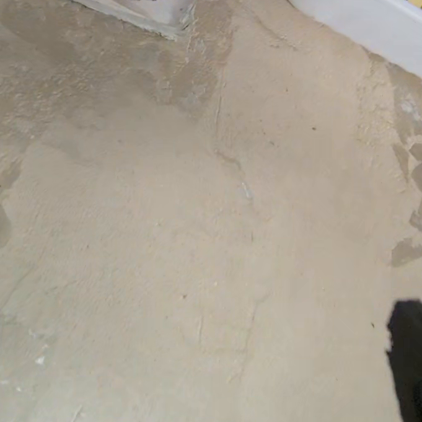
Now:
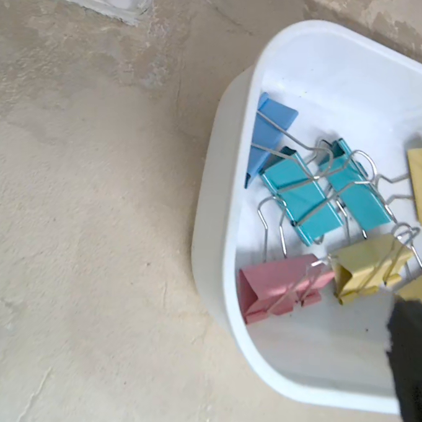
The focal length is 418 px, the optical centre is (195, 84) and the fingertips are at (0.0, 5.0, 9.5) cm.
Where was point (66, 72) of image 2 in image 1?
[102, 89]
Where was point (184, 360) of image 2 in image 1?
[220, 401]
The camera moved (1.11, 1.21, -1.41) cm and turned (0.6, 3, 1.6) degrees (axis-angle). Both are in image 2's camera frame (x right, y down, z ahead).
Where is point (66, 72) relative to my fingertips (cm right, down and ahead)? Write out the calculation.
Same point in image 1: (102, 89)
Lens distortion: small
With the camera's turn undone = (102, 89) rotated by (-0.6, -3, -1.6) degrees = (79, 96)
Parallax in y = 96 - 72 = 24 px
Pixels from centre = 96 - 84 = 12 px
Depth = (focal length × move down - pixels from centre × move ahead) / parallax = (418 × 1.21 - 12 × (-1.41)) / 24 = (505.78 - (-16.92)) / 24 = 522.7 / 24 = 21.8 cm
Right of the camera = (x - centre x) × depth / focal length = (66 - 195) × 21.8 / 418 = -6.7 cm
Down from the camera = (y - centre y) × depth / focal length = (72 - 84) × 21.8 / 418 = -0.6 cm
From the fingertips = (right, down, depth) - fingertips = (-6.7, -0.6, 21.8) - (0.0, 5.0, 9.5) = (-6.7, -5.6, 12.3) cm
Is that point where the fingertips would close? no
